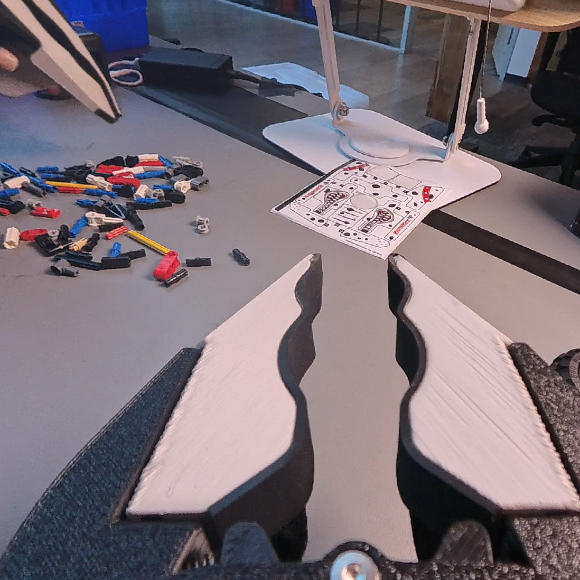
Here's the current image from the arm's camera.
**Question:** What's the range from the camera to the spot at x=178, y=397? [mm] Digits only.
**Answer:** 85

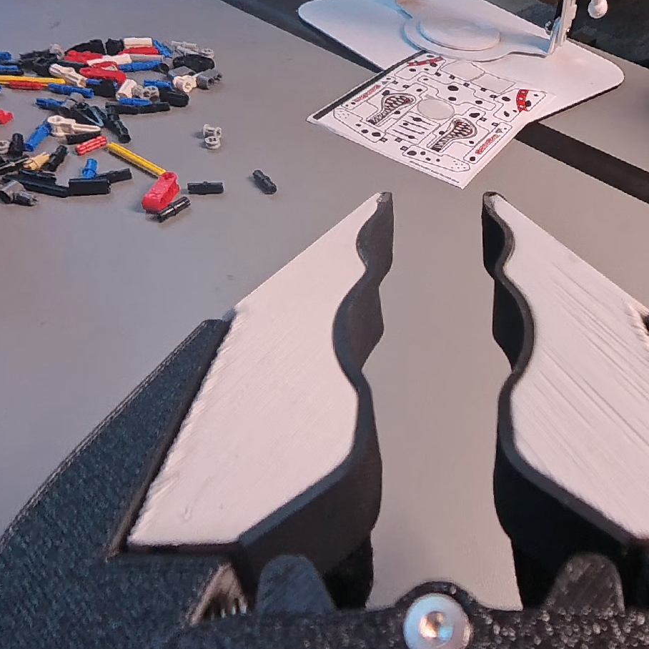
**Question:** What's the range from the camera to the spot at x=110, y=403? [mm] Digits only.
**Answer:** 221

